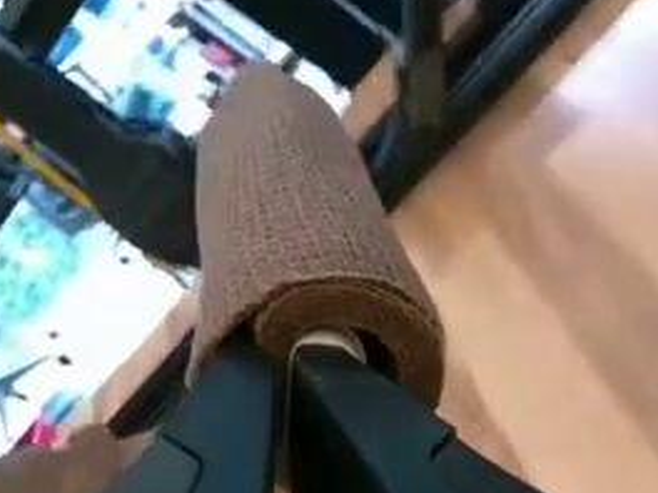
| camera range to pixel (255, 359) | 0.094 m |
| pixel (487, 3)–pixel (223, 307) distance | 0.517 m |
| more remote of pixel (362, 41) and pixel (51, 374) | pixel (51, 374) |
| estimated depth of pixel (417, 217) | 0.553 m |
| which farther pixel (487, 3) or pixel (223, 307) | pixel (487, 3) |
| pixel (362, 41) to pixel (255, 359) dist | 0.871 m |
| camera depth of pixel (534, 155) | 0.495 m |
